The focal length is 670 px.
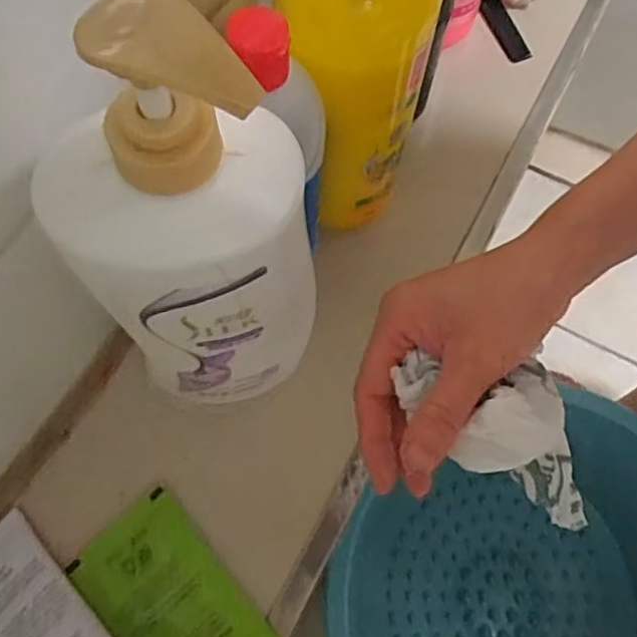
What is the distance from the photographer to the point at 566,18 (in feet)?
2.417

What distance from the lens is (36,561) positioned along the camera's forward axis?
1.232 ft

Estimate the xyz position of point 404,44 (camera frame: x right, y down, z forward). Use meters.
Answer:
(0.041, -0.131, 0.304)

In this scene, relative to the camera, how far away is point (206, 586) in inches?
14.99

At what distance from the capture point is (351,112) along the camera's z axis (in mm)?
329

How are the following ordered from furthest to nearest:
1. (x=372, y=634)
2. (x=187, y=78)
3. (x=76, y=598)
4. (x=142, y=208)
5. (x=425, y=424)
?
(x=372, y=634)
(x=76, y=598)
(x=425, y=424)
(x=142, y=208)
(x=187, y=78)

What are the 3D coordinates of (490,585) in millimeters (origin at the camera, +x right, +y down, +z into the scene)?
(197, 296, 804)

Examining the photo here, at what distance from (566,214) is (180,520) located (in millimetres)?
262

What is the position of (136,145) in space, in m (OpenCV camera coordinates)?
(-0.055, -0.054, 0.205)

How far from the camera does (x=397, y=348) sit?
311mm

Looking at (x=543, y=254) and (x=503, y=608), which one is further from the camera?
(x=503, y=608)

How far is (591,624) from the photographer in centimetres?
79.3

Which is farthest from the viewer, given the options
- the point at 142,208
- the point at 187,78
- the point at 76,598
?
the point at 76,598

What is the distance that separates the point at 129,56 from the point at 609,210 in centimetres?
21.7

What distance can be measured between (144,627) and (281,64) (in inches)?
11.35

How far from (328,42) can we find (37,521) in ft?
0.963

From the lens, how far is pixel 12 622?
361 mm

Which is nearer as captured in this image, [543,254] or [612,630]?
[543,254]

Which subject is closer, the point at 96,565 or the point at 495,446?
the point at 495,446

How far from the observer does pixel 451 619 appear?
79.3 centimetres

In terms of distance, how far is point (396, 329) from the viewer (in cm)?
30.4

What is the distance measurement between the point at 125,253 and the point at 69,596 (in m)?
0.217

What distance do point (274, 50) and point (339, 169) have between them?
125 millimetres
